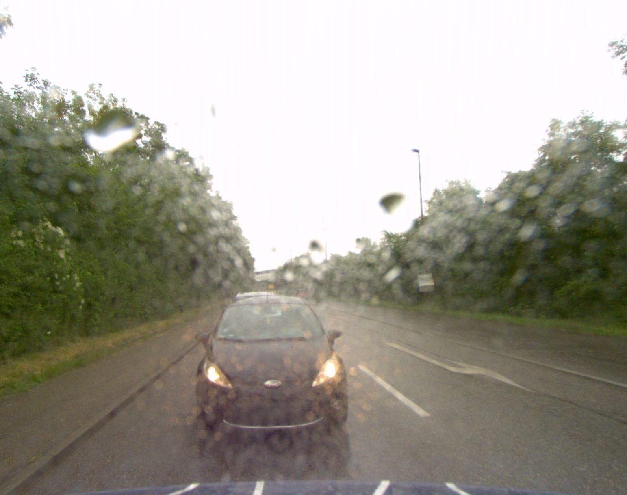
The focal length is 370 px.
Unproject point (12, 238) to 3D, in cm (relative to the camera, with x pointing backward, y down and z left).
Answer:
(-735, -22, 663)

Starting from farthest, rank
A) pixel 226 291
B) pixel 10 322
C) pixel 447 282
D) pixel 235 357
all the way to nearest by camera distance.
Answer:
1. pixel 226 291
2. pixel 447 282
3. pixel 10 322
4. pixel 235 357

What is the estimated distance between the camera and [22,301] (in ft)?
24.0

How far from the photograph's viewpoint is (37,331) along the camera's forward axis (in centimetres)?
758

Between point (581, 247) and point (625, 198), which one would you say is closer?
point (625, 198)

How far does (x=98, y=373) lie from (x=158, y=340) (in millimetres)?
5424

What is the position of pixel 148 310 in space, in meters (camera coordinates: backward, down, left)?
(-15.77, 2.86, 7.59)

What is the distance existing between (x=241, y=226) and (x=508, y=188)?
3143 centimetres

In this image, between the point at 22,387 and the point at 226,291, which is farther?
the point at 226,291

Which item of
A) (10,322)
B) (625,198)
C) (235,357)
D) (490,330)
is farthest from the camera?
(625,198)

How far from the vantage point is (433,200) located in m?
29.7

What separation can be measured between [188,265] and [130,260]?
12.5 metres

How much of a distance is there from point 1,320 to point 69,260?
305 cm

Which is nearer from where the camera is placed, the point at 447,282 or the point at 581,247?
the point at 581,247

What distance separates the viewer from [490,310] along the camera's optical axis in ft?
58.6

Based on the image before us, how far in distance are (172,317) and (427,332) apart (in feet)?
43.4

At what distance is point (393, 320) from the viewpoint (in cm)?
1789

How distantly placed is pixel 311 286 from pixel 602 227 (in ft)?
178

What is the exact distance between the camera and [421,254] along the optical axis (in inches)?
1059

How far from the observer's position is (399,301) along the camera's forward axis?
106 feet

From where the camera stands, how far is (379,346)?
1026cm

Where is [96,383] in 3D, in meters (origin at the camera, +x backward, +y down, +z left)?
(-6.18, 2.54, 4.09)

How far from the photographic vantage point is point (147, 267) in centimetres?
1792
